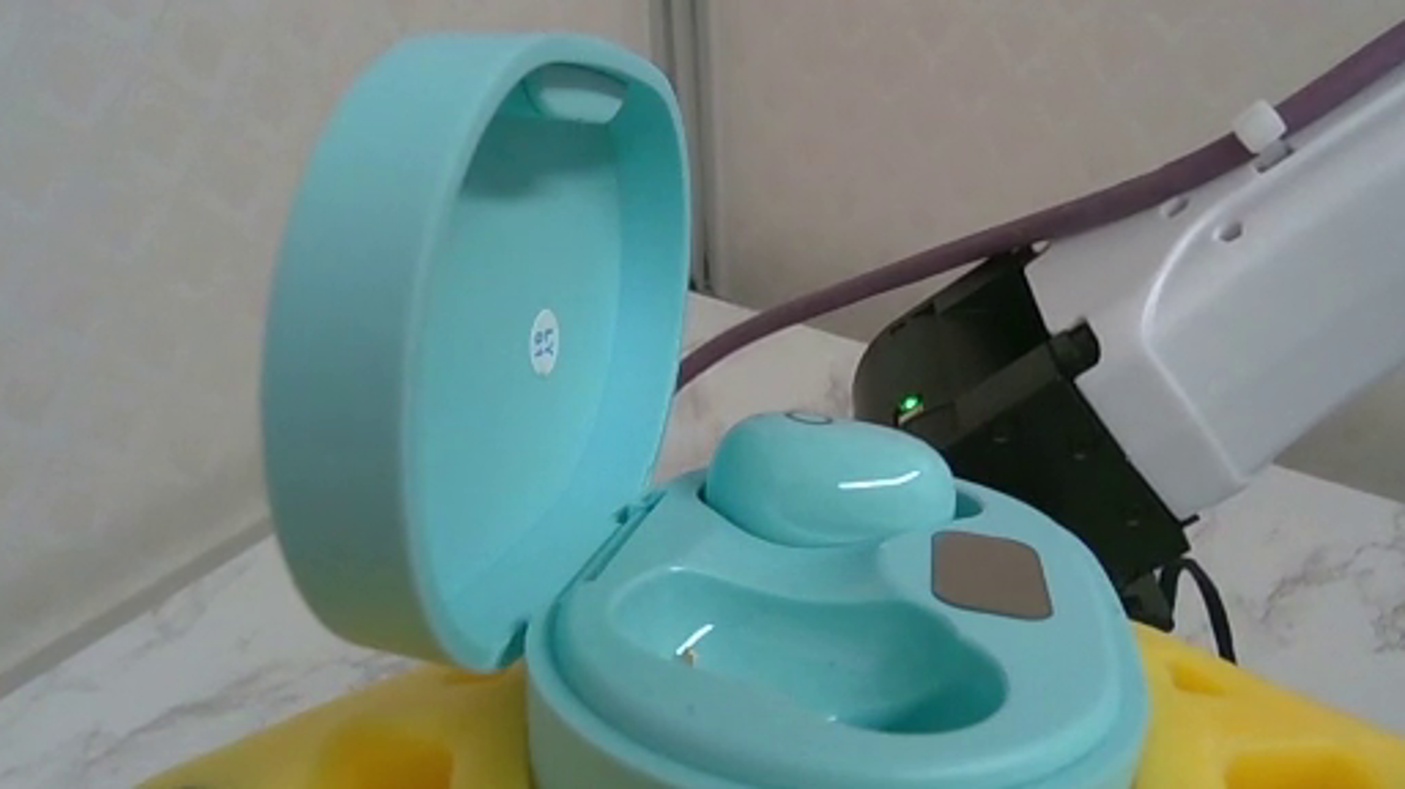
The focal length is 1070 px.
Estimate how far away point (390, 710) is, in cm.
7.0
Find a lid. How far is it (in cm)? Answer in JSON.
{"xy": [472, 335], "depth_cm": 7.4}
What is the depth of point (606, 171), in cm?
9.3
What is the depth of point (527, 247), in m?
0.082
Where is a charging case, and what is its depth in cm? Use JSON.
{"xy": [831, 765], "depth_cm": 5.2}
